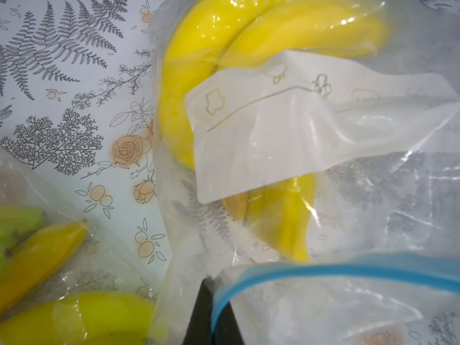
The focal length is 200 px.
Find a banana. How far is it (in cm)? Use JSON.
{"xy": [50, 247], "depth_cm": 13.2}
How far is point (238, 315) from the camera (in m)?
0.153
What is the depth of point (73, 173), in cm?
17.3
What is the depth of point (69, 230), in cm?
14.1
